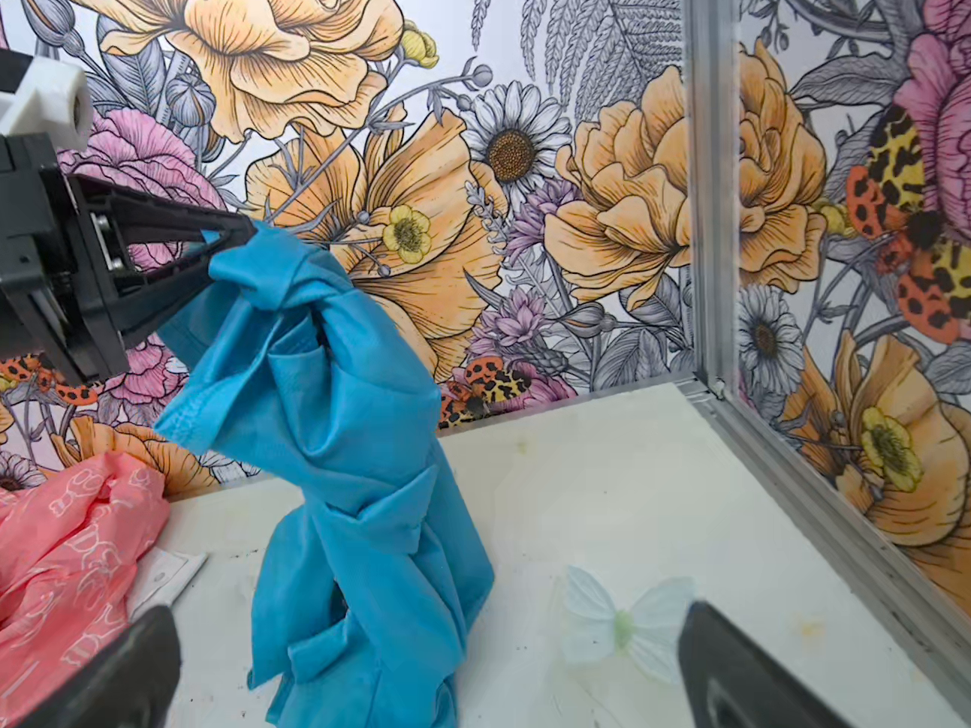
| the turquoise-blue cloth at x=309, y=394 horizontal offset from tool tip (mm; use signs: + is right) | -51 |
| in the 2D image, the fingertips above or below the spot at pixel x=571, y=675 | above |
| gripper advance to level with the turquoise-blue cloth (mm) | 134 |
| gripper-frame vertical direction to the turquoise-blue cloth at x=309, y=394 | down |
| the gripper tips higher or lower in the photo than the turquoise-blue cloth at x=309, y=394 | lower |
